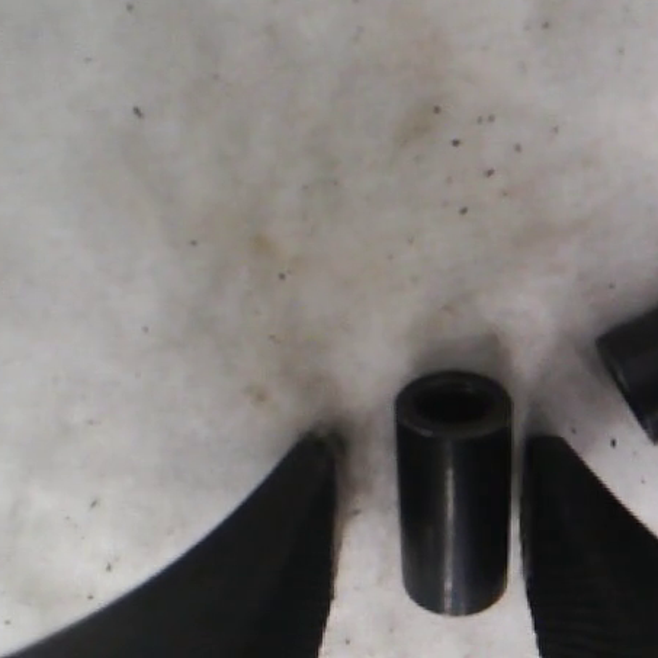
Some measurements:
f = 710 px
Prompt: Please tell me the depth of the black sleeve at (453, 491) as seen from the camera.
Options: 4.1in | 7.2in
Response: 4.1in

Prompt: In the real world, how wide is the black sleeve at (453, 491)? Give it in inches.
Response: 0.7in

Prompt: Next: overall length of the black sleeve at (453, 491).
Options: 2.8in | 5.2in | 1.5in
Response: 1.5in

